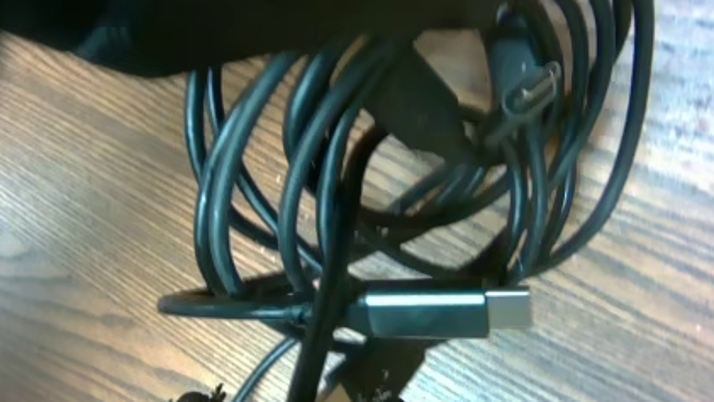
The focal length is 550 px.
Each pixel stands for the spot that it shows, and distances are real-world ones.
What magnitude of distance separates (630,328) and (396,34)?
14.8cm

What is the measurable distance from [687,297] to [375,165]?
0.111 meters

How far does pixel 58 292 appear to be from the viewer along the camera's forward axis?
0.941 ft

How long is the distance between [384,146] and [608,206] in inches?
3.09

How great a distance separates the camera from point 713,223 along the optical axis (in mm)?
176

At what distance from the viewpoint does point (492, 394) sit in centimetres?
20.4

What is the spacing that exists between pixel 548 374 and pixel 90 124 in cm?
23.5

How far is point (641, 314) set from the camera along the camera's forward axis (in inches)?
7.26

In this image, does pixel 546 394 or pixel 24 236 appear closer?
pixel 546 394

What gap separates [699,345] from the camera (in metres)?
0.179

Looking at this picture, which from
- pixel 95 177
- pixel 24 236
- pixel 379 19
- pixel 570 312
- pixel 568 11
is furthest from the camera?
pixel 24 236

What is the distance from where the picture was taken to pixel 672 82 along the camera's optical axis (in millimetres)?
177

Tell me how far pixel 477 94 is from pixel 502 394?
10.8 centimetres

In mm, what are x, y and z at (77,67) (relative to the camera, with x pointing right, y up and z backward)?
(-142, 68, -267)

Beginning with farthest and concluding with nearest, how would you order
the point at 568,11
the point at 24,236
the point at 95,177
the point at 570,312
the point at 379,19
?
the point at 24,236
the point at 95,177
the point at 570,312
the point at 568,11
the point at 379,19

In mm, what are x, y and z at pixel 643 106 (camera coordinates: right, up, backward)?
(84, 28, -172)

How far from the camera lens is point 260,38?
60 mm

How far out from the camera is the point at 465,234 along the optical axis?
0.203 meters

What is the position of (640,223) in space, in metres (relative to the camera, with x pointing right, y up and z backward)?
(0.089, -0.007, -0.183)

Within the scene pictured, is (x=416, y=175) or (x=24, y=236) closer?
(x=416, y=175)

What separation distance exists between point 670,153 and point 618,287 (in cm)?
4.5

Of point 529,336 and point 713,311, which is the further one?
point 529,336

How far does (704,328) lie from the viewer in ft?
0.586
